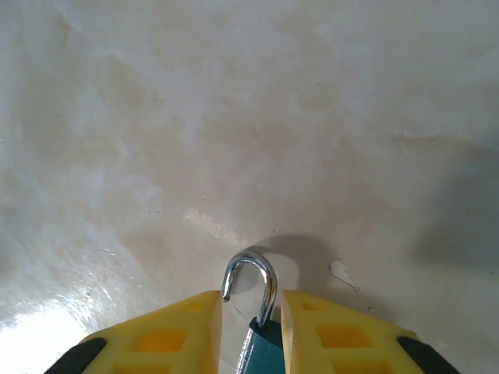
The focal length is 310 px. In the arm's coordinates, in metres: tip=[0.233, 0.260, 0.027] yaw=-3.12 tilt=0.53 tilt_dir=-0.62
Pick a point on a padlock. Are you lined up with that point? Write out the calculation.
Padlock: at (263, 352)
Spot straight below the gripper: (268, 286)
Error right in the picture ≈ 0.001 m
Error up in the picture ≈ -0.022 m
Picture right, in the arm's axes = (cos(yaw), sin(yaw)) = (cos(-3.12), sin(-3.12)) = (-1.000, -0.022)
Picture up, in the arm's axes = (-sin(yaw), cos(yaw)) = (0.022, -1.000)
Move = error right × picture right + error up × picture up = 0.001 × (-1.000, -0.022) + (-0.022) × (0.022, -1.000) = (-0.001, 0.022) m
Goal = tip + move = (0.233, 0.260) + (-0.001, 0.022) = (0.232, 0.282) m
Distance to move = √((-0.001)² + 0.022²) = 0.022 m
Lined up (within 0.02 m)? 0.022 ≥ 0.02, so no
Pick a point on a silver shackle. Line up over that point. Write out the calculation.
Silver shackle: at (260, 265)
Spot straight below the gripper: (268, 286)
Error right in the picture ≈ -0.003 m
Error up in the picture ≈ 0.007 m
Picture right, in the arm's axes = (cos(yaw), sin(yaw)) = (cos(-3.12), sin(-3.12)) = (-1.000, -0.022)
Picture up, in the arm's axes = (-sin(yaw), cos(yaw)) = (0.022, -1.000)
Move = error right × picture right + error up × picture up = -0.003 × (-1.000, -0.022) + 0.007 × (0.022, -1.000) = (0.003, -0.007) m
Goal = tip + move = (0.233, 0.260) + (0.003, -0.007) = (0.236, 0.253) m
Distance to move = √(0.003² + (-0.007)²) = 0.008 m
Lined up before moving (within 0.02 m)? 0.008 < 0.02, so yes
